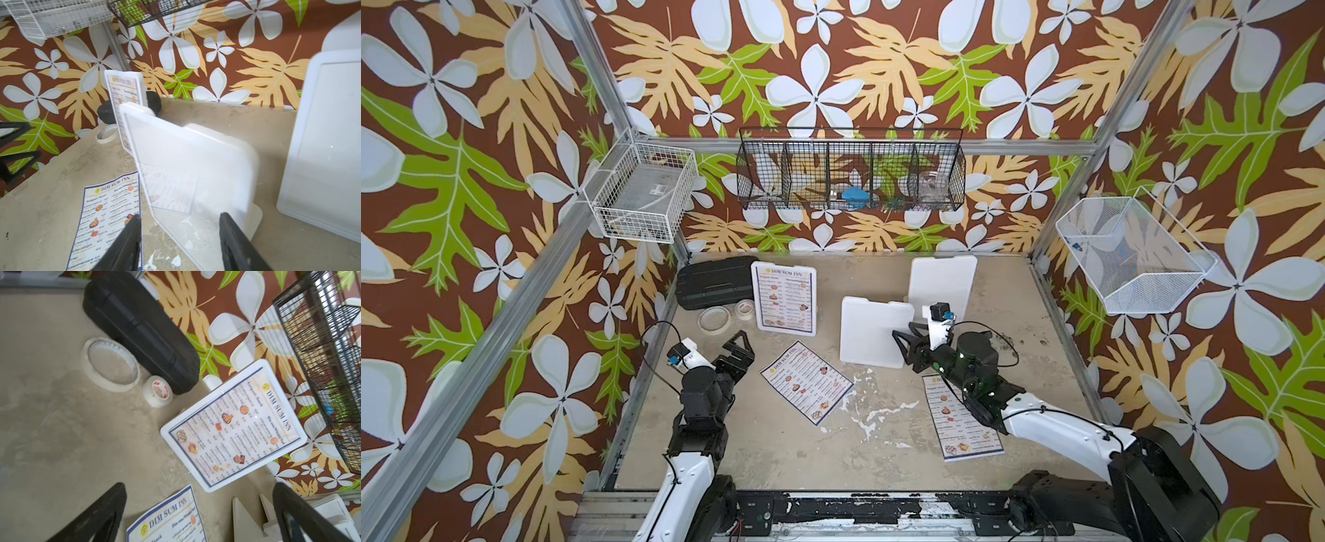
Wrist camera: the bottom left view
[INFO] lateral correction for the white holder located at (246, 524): Right 0.113 metres
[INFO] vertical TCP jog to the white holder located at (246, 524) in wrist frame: Down 0.340 metres
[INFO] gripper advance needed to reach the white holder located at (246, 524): 0.154 metres
